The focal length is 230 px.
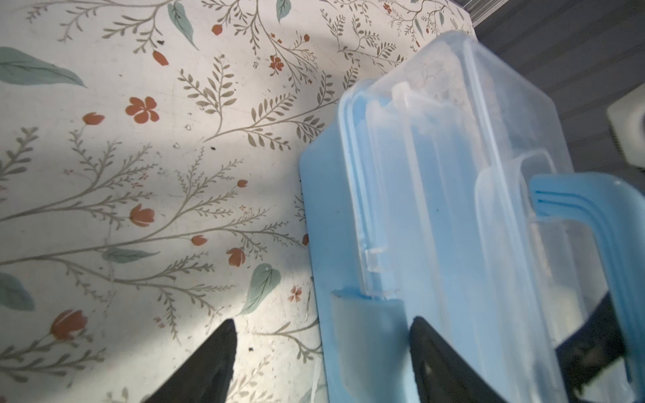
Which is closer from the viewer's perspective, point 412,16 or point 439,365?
point 439,365

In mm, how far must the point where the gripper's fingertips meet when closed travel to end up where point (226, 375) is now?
38

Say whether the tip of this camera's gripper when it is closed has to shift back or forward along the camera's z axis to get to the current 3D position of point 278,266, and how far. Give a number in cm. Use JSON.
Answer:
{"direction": "forward", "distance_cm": 6.7}

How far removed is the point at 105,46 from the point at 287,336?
0.201m

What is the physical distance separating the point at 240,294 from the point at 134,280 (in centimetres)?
5.6

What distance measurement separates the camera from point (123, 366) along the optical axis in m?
0.111

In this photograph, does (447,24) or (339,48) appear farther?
(447,24)

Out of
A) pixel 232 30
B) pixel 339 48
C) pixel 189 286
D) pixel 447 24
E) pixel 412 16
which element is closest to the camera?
pixel 189 286

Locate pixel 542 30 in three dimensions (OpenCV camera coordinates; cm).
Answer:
(44.6, -32.6, 45.8)

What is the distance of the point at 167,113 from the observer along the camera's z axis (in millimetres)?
143

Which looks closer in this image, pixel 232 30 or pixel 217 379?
pixel 217 379

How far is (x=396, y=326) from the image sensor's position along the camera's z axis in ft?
0.316

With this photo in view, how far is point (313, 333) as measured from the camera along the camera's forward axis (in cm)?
16.5

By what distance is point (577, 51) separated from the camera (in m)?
0.424

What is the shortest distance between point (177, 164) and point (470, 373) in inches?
6.58

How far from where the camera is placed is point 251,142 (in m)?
0.169

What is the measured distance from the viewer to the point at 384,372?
9.5cm

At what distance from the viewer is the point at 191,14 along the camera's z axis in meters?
0.163

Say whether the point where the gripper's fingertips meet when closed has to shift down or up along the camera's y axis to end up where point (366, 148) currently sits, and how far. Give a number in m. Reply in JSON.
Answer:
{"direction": "up", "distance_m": 0.075}

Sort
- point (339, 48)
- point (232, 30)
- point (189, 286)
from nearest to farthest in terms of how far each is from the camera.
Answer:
point (189, 286) → point (232, 30) → point (339, 48)

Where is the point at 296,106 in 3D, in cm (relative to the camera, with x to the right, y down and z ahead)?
(-2.3, -7.8, 19.7)

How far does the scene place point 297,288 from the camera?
0.165m

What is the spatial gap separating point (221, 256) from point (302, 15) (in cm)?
22.3

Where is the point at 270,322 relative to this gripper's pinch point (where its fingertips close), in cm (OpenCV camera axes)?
(-3.4, 2.4, 5.7)

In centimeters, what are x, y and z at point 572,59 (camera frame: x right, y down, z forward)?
(47.7, -25.5, 43.1)

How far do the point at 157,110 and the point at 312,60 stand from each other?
14.2cm

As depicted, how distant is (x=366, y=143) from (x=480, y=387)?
9.0 centimetres
